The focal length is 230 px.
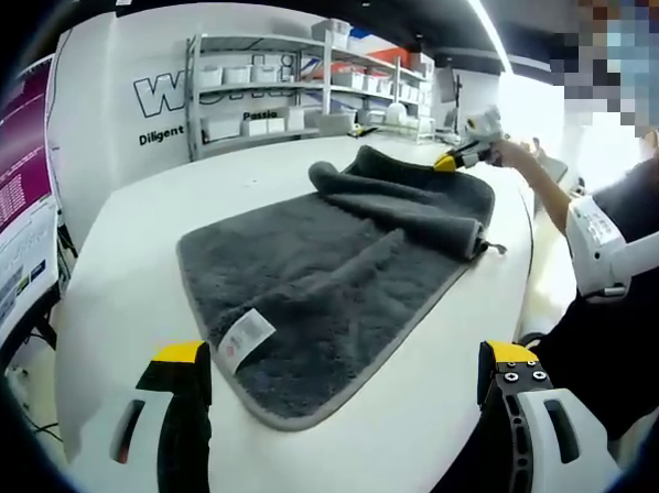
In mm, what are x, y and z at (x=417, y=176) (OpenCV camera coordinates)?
(185, -149, 456)

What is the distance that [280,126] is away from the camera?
8.126 feet

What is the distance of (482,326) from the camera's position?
18.4 centimetres

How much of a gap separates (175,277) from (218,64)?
2921 millimetres

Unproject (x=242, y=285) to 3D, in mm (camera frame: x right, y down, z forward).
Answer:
(-90, 40, 228)

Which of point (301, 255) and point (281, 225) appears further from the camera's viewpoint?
point (281, 225)

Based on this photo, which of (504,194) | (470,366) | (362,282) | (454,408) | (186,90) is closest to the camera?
(454,408)

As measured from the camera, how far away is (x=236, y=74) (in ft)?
5.77

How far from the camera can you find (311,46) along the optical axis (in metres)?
2.09

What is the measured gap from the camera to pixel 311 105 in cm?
292.2

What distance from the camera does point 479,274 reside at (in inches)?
9.87

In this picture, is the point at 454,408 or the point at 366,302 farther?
the point at 366,302

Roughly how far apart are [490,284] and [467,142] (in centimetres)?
35.6

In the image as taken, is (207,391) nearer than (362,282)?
Yes

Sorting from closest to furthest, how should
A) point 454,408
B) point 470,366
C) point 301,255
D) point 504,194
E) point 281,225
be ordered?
point 454,408
point 470,366
point 301,255
point 281,225
point 504,194

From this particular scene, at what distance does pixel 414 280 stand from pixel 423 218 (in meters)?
0.11

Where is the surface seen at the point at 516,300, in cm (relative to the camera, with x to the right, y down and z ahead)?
(21.9, 6.6, 20.4)

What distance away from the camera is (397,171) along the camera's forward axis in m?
0.47

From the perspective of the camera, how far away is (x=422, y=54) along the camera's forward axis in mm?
3643

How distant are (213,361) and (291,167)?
614mm

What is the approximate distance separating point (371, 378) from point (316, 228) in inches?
8.75

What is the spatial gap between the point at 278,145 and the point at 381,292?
108.1cm

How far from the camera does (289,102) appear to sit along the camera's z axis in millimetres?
2734
